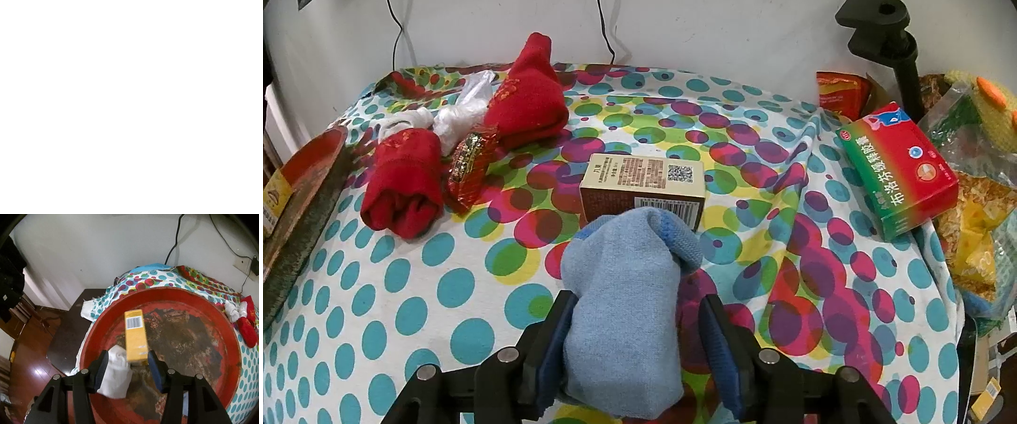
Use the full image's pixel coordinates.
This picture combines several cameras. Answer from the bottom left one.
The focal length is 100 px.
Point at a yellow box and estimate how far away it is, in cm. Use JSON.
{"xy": [135, 336], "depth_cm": 14.5}
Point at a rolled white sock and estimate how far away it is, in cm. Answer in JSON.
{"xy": [116, 375], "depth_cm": 12.2}
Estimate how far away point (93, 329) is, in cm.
17.9
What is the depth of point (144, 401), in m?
0.131
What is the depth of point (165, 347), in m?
0.179
